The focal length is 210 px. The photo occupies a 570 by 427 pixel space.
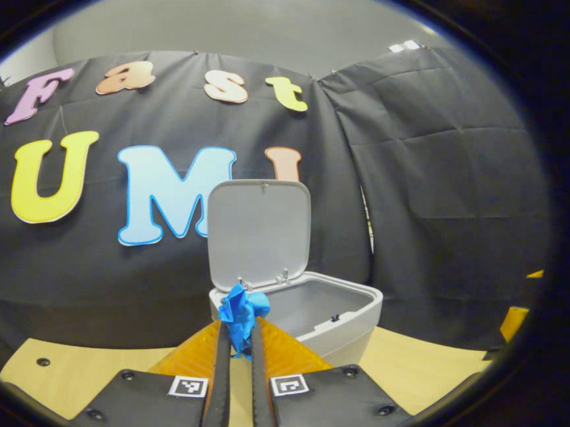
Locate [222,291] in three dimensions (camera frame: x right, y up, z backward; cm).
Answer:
(-10.6, -15.9, -33.9)

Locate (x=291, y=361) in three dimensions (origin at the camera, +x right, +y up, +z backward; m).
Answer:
(0.008, -0.077, -0.076)

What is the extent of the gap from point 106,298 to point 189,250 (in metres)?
0.309

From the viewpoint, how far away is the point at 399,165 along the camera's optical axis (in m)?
0.868

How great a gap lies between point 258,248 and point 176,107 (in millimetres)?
655

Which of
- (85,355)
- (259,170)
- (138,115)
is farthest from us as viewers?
(259,170)

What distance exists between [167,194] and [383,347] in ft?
2.723

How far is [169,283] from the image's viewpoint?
0.504 meters

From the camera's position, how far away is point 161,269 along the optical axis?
19.48 inches

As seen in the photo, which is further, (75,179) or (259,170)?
(259,170)

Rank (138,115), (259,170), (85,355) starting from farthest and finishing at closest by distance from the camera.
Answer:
(259,170) > (138,115) > (85,355)

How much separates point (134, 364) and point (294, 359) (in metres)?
0.594

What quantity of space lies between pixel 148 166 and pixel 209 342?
1.949ft

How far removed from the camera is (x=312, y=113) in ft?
3.461

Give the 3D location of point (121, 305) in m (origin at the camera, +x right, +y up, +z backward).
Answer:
(-0.445, -0.295, -0.402)

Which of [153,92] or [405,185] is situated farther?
[405,185]

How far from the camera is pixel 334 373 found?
0.060m

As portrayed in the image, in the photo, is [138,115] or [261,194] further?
[138,115]

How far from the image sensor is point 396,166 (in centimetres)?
88.5

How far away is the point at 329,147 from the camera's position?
0.993 m

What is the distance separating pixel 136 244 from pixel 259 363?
554 millimetres

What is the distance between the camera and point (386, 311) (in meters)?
0.736

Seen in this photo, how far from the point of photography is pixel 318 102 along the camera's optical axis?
1.073 m
